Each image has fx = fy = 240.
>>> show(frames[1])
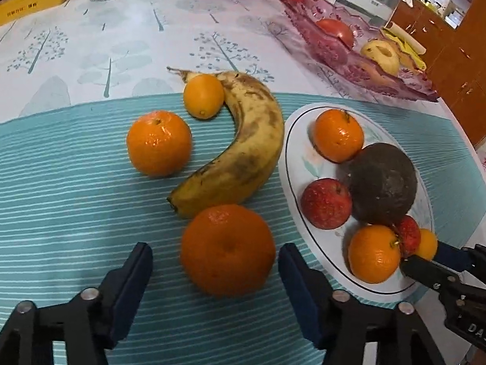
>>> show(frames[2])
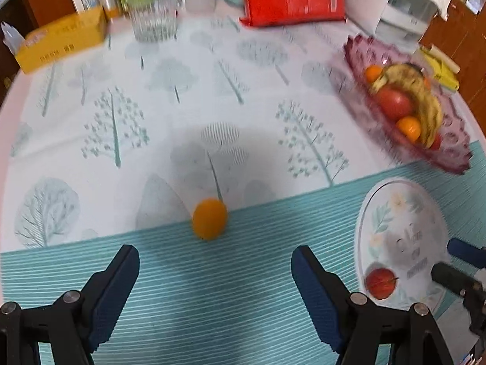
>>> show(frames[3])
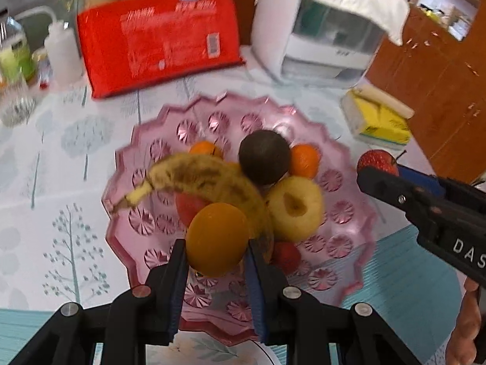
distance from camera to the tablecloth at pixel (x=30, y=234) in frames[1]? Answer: Approximately 11.7 centimetres.
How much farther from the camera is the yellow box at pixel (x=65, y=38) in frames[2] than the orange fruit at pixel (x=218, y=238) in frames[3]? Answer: 20.8 centimetres.
